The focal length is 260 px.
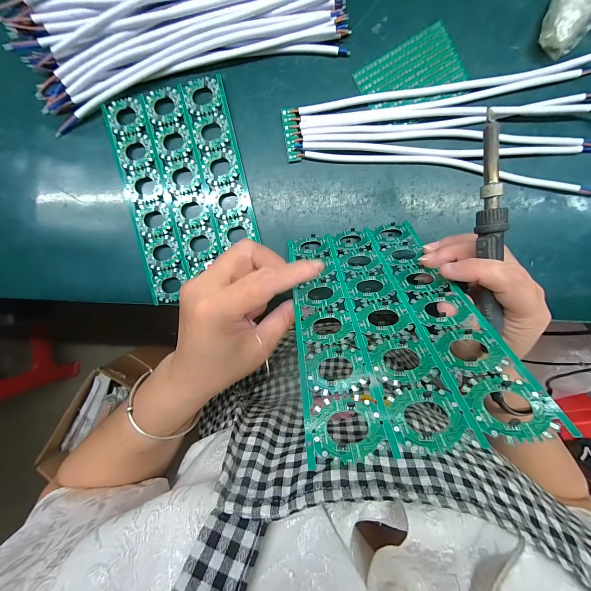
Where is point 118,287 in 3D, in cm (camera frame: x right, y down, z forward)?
(-18.5, -0.8, 27.7)

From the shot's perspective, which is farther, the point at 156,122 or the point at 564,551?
the point at 156,122

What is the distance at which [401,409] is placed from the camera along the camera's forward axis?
13.5 centimetres

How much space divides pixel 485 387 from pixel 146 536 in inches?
7.74

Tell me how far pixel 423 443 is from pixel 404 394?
0.024 metres

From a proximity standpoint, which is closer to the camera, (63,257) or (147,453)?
(147,453)

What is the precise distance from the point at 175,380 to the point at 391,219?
24.4 centimetres

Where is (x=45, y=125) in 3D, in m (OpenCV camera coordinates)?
(-0.256, -0.174, 0.272)

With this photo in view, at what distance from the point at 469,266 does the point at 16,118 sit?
1.465ft

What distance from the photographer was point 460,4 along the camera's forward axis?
0.250m

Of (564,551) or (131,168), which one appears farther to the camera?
(131,168)

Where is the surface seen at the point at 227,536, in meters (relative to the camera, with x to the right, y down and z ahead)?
(-0.032, 0.114, 0.125)

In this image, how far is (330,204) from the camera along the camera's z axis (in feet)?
0.877

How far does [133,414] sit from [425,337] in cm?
23.8

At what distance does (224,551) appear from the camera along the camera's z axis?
0.122m

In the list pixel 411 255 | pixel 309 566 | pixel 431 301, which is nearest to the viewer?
pixel 309 566

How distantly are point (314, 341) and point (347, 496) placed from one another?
8.4cm

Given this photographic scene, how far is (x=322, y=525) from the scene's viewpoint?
0.129 metres

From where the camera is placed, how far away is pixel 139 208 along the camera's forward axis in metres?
0.267

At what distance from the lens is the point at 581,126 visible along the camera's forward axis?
0.826ft

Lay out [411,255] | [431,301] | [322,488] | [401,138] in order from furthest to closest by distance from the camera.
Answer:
1. [401,138]
2. [411,255]
3. [431,301]
4. [322,488]

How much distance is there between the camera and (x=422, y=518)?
0.127 meters

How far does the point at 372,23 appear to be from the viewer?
0.828ft
